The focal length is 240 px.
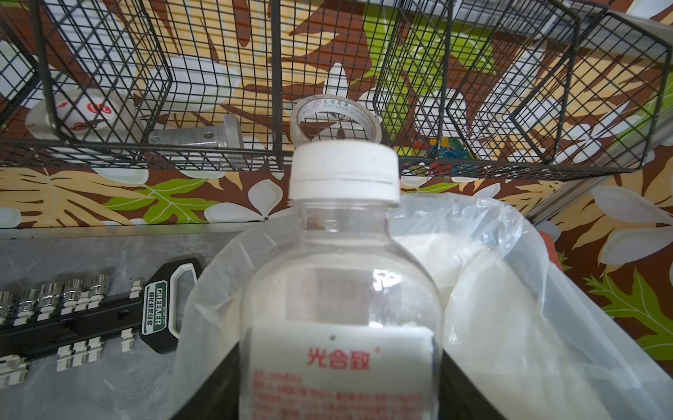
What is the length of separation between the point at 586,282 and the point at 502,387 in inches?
23.70

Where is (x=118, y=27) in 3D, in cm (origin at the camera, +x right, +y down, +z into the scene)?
(-20.9, -16.2, 22.6)

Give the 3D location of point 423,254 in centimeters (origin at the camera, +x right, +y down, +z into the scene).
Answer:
(7.7, 3.9, 20.4)

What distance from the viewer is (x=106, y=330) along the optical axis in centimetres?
32.9

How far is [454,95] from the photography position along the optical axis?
0.337 meters

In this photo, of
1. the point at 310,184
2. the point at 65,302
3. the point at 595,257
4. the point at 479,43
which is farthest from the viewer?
the point at 595,257

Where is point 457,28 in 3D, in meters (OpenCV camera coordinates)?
(0.137, -0.188, 0.264)

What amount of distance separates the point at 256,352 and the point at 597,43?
0.451 metres

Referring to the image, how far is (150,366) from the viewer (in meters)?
0.329

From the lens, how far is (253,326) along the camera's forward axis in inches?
2.46

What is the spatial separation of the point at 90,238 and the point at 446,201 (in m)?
0.563

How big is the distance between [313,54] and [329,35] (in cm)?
2.5

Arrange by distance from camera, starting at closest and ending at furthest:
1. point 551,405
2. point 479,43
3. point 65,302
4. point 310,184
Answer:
1. point 310,184
2. point 551,405
3. point 479,43
4. point 65,302

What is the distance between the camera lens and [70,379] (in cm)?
30.6

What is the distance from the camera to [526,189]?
0.573m

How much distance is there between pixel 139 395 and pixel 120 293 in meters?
0.144

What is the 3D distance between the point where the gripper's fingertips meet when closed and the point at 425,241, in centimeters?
13.1

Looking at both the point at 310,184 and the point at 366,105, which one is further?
the point at 366,105

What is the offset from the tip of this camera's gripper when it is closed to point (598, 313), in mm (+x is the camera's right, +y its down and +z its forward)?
(165, 11, 53)

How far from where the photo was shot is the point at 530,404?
0.178 m

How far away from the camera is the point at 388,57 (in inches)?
11.17

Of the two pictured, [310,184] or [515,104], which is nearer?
[310,184]

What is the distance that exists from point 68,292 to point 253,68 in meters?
0.405

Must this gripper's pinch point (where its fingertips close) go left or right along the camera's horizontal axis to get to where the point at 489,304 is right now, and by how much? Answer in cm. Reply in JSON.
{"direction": "right", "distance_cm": 13.0}

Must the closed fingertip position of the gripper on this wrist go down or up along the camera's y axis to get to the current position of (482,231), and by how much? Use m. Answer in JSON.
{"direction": "up", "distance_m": 0.033}

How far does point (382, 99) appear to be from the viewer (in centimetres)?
32.7

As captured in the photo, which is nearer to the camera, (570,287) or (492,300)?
(570,287)
